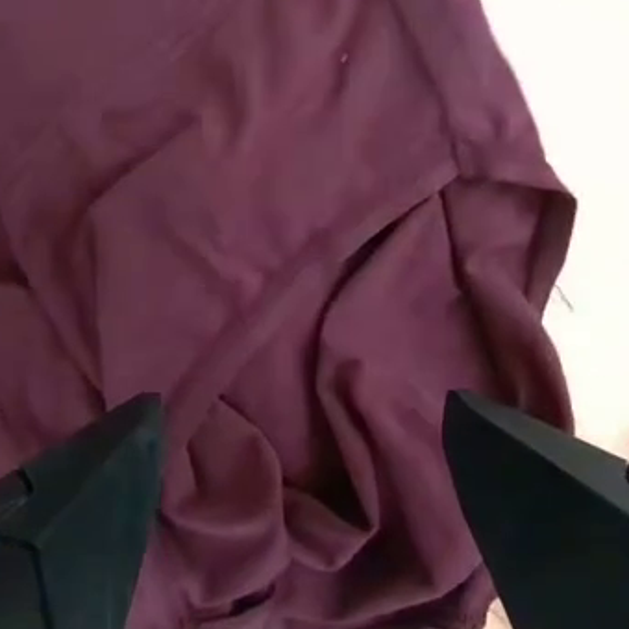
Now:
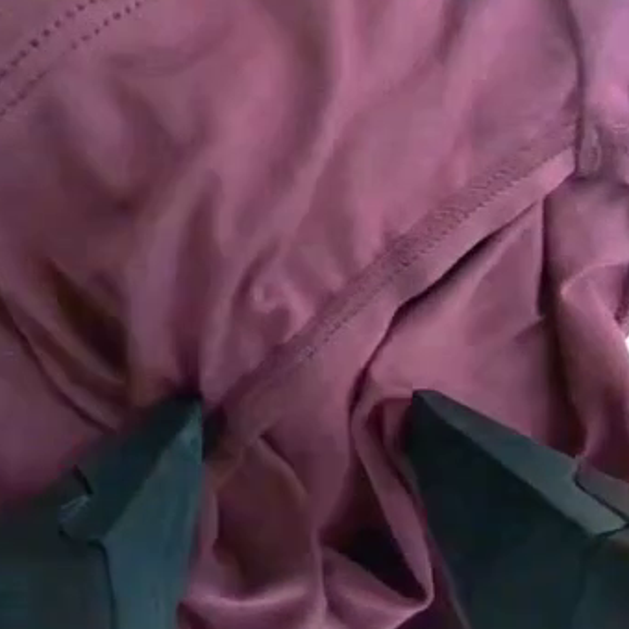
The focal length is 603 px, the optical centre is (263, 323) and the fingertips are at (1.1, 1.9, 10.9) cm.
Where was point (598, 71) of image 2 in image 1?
[455, 102]
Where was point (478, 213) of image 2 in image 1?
[380, 209]
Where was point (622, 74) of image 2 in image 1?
[477, 103]
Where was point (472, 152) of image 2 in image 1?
[371, 166]
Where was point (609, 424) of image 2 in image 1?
[532, 375]
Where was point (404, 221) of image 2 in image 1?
[322, 219]
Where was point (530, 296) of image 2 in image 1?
[447, 274]
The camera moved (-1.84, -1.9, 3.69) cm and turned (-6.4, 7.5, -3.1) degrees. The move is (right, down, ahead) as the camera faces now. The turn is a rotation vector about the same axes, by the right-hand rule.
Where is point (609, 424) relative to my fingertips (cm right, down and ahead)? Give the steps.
Same point in image 1: (532, 375)
Lens distortion: small
Without the rotation = (532, 375) rotated by (6.4, -7.5, 3.1) degrees = (440, 318)
Parallax in x = 440 - 609 = -169 px
Pixels from centre = 440 - 263 = 177 px
Depth = (focal length · move right - pixels from centre · move ahead) / parallax = (603 · (-1.84) - 177 · 3.69) / (-169) = (-1109.52 - 653.13) / (-169) = -1762.65 / (-169) = 10.4 cm
Right of the camera = (x - centre x) · depth / focal length = (609 - 263) · 10.4 / 603 = 6.0 cm
Down from the camera = (y - centre y) · depth / focal length = (424 - 323) · 10.4 / 603 = 1.7 cm
From the fingertips = (right, down, depth) - fingertips = (6.0, 1.7, 10.4) - (1.1, 1.9, 10.9) = (4.9, -0.2, -0.5) cm
Between the fingers? maybe
